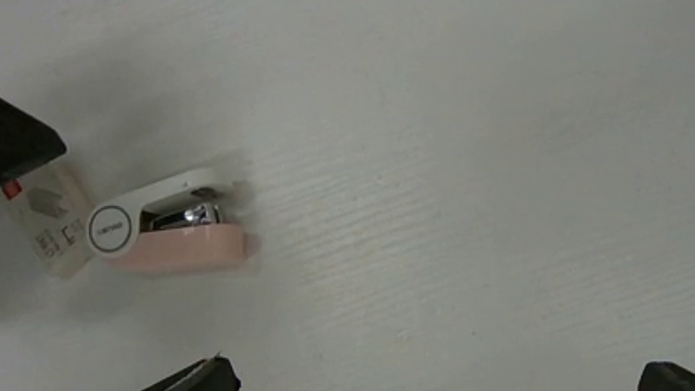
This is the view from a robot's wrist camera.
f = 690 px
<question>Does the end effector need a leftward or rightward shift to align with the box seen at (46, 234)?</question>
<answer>Left</answer>
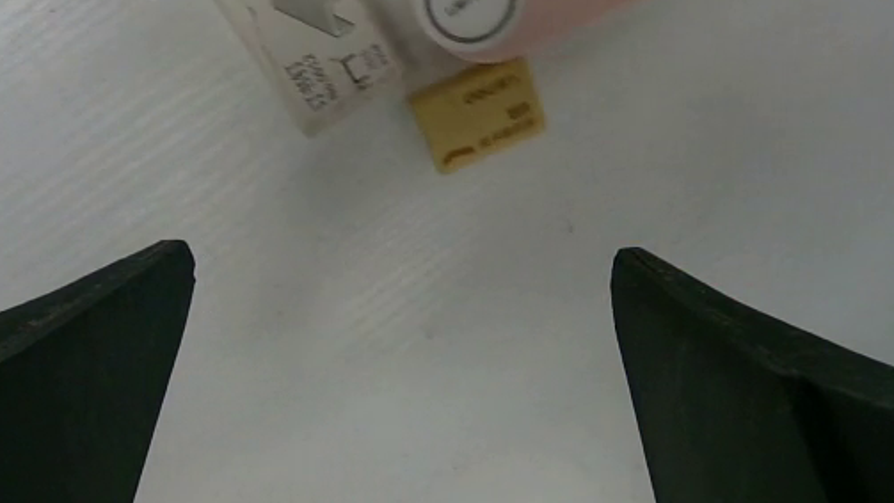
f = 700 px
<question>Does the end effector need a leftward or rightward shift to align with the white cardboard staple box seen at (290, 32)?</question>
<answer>Left</answer>
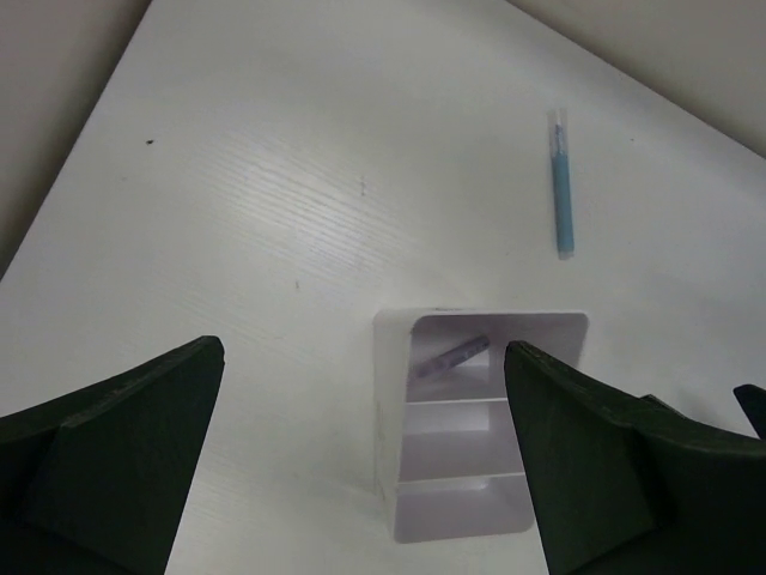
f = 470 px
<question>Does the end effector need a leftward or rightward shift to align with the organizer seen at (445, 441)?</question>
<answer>Right</answer>
